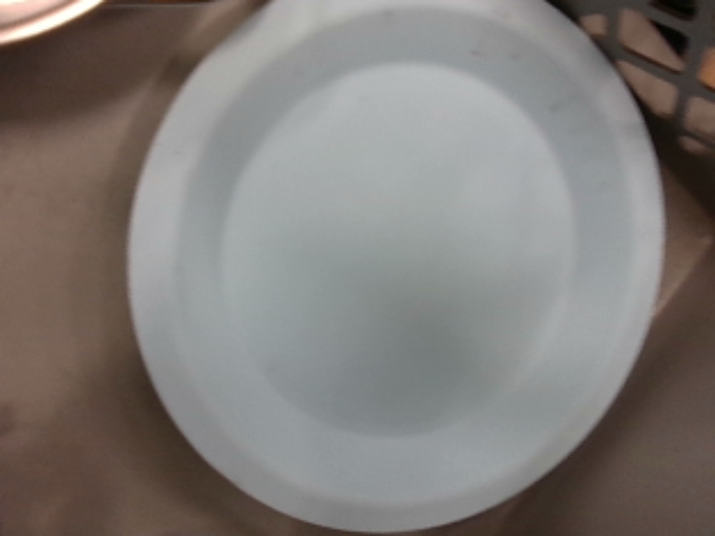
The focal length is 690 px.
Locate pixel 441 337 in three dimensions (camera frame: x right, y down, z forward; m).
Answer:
(0.027, 0.022, 0.220)

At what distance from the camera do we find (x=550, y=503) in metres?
0.236

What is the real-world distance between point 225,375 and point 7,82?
0.093 meters

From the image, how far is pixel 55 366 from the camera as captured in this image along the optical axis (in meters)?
0.188

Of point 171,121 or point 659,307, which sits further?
point 659,307

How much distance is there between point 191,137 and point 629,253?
142mm

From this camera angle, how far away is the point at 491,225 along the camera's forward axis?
218mm

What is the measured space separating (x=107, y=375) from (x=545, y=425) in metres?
0.137

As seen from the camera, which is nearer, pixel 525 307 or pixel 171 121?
pixel 171 121

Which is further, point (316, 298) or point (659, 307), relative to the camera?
point (659, 307)

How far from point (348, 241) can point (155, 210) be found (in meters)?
0.057

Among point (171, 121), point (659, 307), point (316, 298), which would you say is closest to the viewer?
point (171, 121)

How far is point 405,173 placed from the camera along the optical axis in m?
0.206

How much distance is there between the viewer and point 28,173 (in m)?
0.177

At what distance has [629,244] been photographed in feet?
0.739

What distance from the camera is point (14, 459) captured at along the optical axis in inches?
7.48

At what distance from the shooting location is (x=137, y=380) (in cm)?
19.6

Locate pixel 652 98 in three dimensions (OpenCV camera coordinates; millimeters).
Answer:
(89, -51, 210)

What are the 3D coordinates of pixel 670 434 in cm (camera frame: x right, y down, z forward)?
(9.8, 5.2, 21.8)

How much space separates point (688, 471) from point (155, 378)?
0.512 ft

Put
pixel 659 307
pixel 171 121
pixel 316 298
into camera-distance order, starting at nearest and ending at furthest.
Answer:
pixel 171 121 → pixel 316 298 → pixel 659 307

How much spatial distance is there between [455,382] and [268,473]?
0.066 meters

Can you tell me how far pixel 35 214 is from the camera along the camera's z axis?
18.0 centimetres
